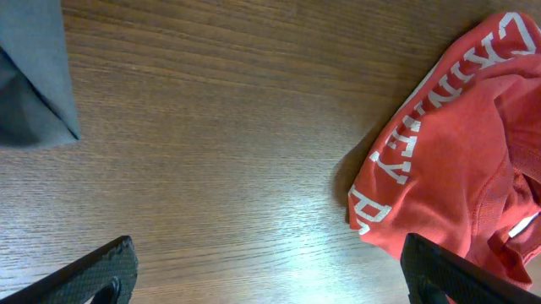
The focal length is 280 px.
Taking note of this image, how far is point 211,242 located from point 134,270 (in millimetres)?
141

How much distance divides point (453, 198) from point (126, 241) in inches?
9.28

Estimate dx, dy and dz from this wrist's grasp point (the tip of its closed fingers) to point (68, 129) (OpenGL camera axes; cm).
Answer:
(-8.3, 4.3, -1.7)

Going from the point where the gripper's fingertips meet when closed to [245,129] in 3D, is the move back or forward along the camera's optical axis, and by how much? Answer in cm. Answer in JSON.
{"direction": "forward", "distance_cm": 10.6}

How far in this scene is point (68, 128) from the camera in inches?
4.42

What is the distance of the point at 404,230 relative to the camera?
0.231 metres

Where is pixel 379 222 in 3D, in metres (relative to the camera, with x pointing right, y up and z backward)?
(0.090, -0.058, -0.229)

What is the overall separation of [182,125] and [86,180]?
73 mm

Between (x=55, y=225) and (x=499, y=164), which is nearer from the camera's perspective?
(x=55, y=225)

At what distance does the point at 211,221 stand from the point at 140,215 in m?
0.054

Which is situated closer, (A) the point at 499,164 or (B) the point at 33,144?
(B) the point at 33,144

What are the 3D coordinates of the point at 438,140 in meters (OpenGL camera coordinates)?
(0.139, 0.010, -0.227)

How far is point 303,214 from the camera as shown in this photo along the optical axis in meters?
0.250

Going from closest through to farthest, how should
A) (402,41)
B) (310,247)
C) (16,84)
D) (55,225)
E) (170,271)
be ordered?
(16,84)
(55,225)
(402,41)
(170,271)
(310,247)

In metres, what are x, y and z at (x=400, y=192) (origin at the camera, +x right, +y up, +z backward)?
(0.106, -0.033, -0.225)

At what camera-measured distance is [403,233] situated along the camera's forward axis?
0.232m

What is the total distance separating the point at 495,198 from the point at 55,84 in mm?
309

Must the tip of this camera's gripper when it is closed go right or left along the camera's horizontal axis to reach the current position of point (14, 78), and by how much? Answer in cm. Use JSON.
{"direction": "left", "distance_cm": 9.7}

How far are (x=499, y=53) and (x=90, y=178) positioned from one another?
328mm

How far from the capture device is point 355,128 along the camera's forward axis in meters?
0.230

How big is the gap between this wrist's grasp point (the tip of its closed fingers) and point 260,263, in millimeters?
178

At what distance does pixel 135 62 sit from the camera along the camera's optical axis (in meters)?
0.164

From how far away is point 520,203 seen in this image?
0.246 meters

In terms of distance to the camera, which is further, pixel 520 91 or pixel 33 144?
pixel 520 91

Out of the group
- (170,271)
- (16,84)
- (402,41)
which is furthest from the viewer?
(170,271)

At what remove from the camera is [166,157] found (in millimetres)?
192

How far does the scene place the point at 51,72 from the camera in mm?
104
